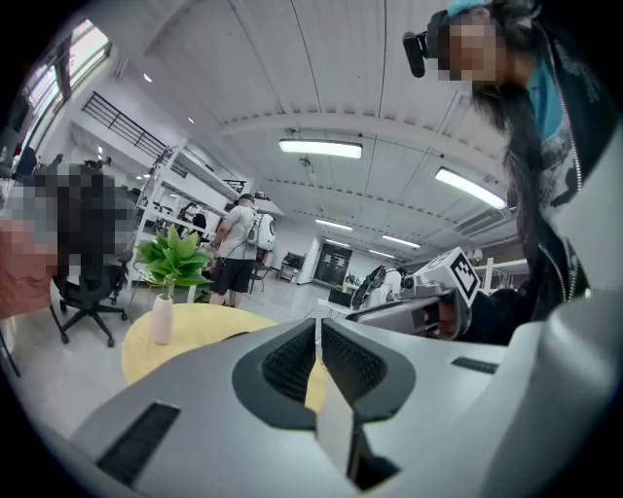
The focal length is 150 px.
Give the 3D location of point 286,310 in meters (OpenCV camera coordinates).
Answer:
(-0.547, 1.266, 2.812)

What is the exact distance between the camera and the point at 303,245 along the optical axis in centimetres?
521.2

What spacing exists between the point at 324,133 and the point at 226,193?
82.14 inches

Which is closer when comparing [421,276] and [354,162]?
[421,276]

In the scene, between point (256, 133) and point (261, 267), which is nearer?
point (256, 133)

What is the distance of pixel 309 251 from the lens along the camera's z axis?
517.3 cm

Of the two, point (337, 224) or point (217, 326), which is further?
point (337, 224)

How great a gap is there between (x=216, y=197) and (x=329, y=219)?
482.4cm

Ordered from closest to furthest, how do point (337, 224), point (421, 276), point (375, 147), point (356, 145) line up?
point (421, 276) < point (356, 145) < point (375, 147) < point (337, 224)

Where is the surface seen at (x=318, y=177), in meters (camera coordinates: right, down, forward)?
(0.110, -1.557, 3.040)

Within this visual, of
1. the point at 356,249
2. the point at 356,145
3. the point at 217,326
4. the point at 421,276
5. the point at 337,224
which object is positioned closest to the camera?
the point at 421,276

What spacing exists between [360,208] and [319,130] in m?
2.39

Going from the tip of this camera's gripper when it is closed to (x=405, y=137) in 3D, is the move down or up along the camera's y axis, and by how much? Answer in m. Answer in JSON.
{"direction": "up", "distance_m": 1.345}

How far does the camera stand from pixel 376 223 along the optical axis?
4.36 meters

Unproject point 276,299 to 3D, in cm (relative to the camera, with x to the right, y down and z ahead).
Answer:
(-86.0, 119.1, 327.9)

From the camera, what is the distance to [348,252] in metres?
5.37

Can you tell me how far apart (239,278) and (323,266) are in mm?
4049

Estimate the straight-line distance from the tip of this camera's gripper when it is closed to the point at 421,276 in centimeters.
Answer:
18.0

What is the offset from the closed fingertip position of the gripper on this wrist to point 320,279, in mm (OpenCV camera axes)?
(257, 1139, 5376)

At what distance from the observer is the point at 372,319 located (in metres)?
0.13

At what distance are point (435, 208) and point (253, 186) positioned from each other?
4.24 meters

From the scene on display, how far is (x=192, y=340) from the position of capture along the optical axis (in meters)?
0.30

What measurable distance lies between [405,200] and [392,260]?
314.1 centimetres

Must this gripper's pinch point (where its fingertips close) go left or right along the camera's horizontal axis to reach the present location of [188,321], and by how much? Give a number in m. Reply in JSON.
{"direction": "left", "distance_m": 0.429}

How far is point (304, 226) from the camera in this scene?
521.1 centimetres

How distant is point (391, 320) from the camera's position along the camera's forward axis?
135 mm

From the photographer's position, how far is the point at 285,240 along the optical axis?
5258 mm
